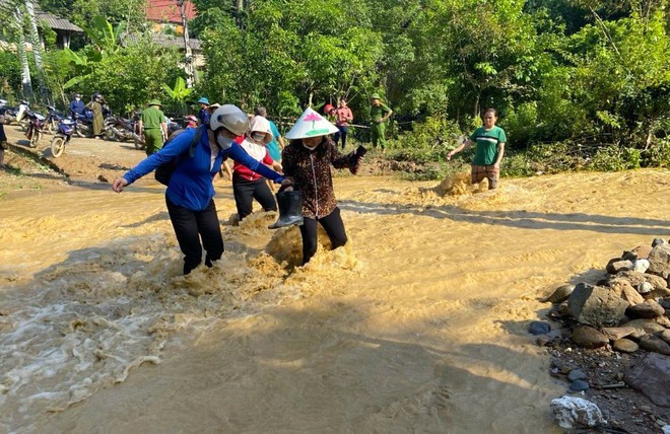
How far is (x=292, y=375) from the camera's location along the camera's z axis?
3574 mm

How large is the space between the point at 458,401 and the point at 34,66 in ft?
86.1

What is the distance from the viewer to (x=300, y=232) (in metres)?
5.32

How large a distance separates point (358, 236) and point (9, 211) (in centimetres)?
685

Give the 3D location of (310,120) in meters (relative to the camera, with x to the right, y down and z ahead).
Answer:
(-0.23, -0.91, 4.65)

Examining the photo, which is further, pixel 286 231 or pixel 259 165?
pixel 286 231

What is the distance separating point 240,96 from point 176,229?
38.9 ft

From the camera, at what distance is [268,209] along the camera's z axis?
7.03m

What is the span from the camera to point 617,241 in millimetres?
5855

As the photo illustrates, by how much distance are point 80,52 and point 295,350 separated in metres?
26.8

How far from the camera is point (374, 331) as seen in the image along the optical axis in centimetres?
410

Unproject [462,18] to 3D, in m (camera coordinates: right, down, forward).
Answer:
(3.52, -5.48, 13.74)

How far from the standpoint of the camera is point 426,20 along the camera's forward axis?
15.9 metres

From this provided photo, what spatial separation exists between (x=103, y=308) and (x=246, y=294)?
1.42 m

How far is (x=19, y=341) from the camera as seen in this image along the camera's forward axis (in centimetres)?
432

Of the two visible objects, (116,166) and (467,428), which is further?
(116,166)

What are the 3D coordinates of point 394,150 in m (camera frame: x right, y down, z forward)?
(1.71, -1.92, 14.37)

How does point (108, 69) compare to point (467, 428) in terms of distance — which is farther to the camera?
point (108, 69)

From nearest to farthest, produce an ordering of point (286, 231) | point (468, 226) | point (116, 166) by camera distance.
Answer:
1. point (286, 231)
2. point (468, 226)
3. point (116, 166)

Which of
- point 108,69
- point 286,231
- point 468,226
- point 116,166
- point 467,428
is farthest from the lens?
point 108,69

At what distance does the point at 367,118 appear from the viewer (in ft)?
60.0

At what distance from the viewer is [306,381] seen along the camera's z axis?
349 centimetres

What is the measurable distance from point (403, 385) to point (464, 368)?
18.1 inches
